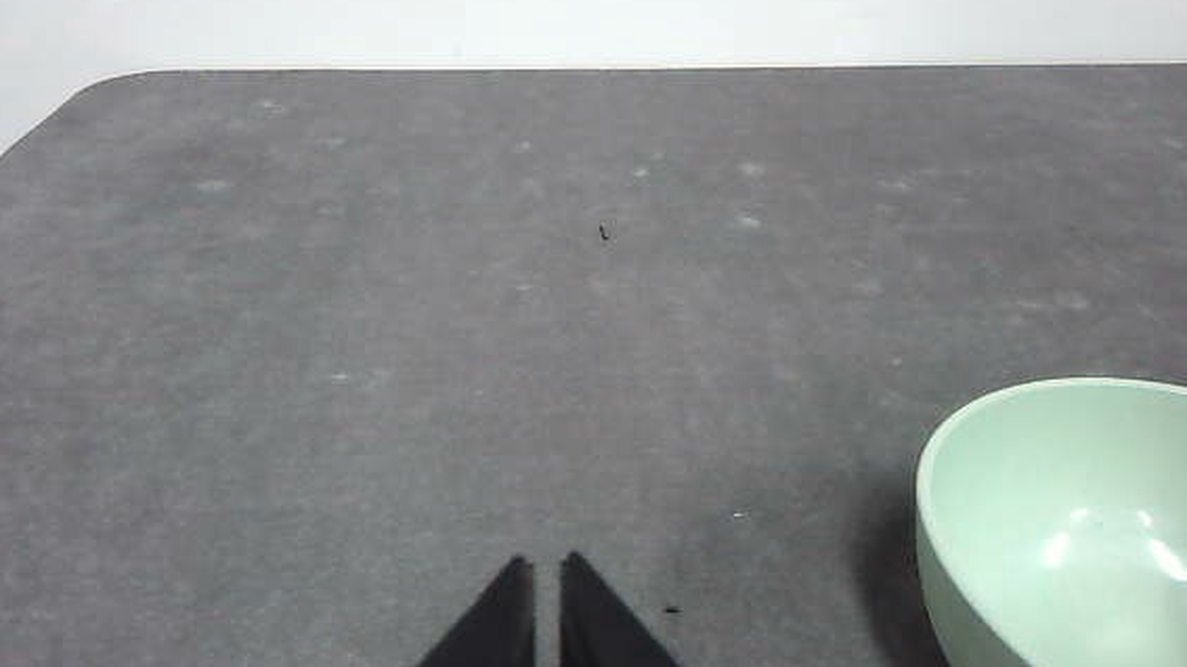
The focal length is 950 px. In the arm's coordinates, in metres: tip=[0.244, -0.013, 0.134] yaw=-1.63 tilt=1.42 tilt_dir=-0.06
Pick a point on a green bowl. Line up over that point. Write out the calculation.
Green bowl: at (1078, 586)
Spot straight below the gripper: below the image
Gap right in the image ≈ 0.147 m
Gap up in the image ≈ 0.110 m
Image right, in the arm's axes = (cos(yaw), sin(yaw)) = (cos(-1.63), sin(-1.63)) = (-0.059, -0.998)
Image up, in the arm's axes = (-sin(yaw), cos(yaw)) = (0.998, -0.059)
Move = gap right * image right + gap up * image up = 0.147 * (-0.059, -0.998) + 0.110 * (0.998, -0.059) = (0.101, -0.153) m
Goal = tip + move = (0.244, -0.013) + (0.101, -0.153) = (0.345, -0.166) m
Distance to move = sqrt(0.101^2 + (-0.153)^2) = 0.183 m
Lined up already (within 0.02 m)? 0.183 >= 0.02, so no
